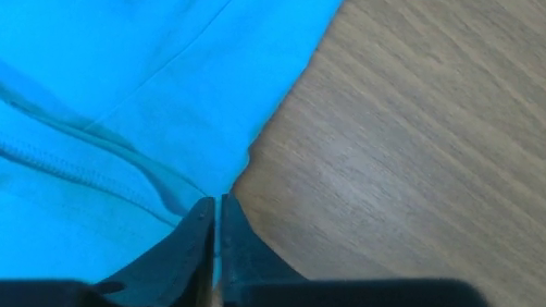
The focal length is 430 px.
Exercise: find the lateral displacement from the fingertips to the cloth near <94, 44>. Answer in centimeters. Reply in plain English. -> The lateral shift required before the jaws line up with the cloth near <94, 44> is 5.0 centimeters to the left.
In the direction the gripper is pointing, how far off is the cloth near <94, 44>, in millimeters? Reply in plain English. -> Only counting the approach direction, the cloth near <94, 44> is forward of the fingertip plane by 61 millimeters.
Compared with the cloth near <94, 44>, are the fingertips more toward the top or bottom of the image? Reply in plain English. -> The fingertips are nearer the bottom of the image than the cloth near <94, 44>.
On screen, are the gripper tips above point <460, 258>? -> Yes.
